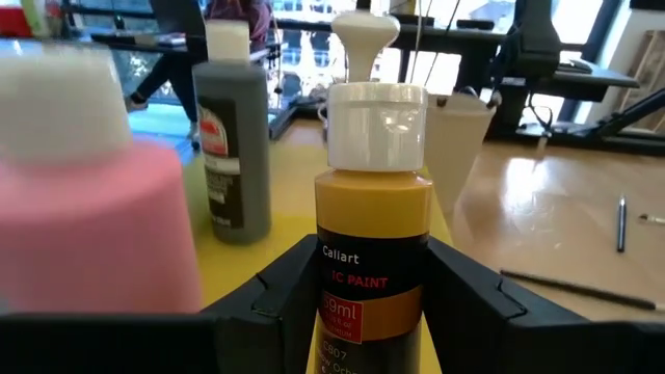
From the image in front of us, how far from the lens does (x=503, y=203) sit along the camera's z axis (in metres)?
0.37

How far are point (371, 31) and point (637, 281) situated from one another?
380mm

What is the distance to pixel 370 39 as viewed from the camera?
44.5 cm

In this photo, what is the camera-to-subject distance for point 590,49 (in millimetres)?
2839

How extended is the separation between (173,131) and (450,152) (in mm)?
2897

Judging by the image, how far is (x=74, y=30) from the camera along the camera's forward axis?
1.83 m

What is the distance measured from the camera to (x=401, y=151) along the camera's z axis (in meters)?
0.08

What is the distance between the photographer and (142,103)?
219.5 centimetres

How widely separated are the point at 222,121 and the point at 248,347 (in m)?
0.21

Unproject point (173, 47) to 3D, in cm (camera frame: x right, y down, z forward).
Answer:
(-84.7, -74.5, 173.8)

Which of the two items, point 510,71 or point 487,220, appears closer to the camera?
point 487,220

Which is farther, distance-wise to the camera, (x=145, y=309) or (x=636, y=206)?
(x=636, y=206)

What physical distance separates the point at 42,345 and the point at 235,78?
21.3 centimetres

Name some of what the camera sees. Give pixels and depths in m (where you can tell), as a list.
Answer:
- pink bottle [95, 217]
- yellow paint bottle [371, 208]: 0.082 m
- grey bottle [231, 156]: 0.240 m

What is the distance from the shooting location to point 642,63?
8.730 ft

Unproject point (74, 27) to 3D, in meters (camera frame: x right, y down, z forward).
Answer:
(-1.475, -0.919, 1.878)

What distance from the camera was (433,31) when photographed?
955mm
